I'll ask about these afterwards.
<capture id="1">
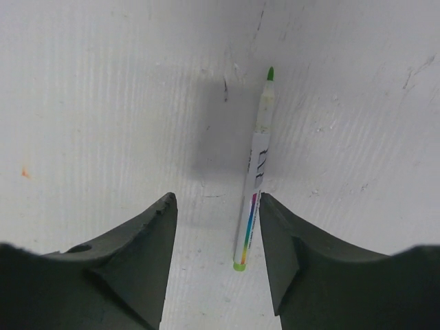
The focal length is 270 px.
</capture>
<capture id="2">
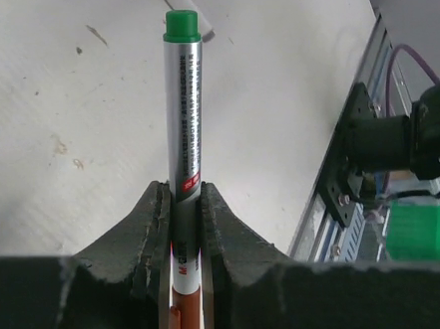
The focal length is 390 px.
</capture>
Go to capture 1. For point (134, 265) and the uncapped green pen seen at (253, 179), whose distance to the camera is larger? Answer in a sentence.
That would be the uncapped green pen seen at (253, 179).
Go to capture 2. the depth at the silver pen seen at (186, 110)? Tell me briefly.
Approximately 11.2 cm.
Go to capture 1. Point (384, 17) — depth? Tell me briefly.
Approximately 13.6 cm.
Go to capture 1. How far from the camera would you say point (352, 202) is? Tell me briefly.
Looks like 17.2 cm.
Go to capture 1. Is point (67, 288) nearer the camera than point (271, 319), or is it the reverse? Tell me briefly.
Looks like point (67, 288).
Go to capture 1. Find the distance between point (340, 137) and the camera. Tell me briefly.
Estimated at 15.9 cm.
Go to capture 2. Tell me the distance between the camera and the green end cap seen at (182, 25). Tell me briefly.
10.1 cm from the camera.
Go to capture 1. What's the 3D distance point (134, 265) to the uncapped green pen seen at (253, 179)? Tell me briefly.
Around 10.9 cm, point to point.
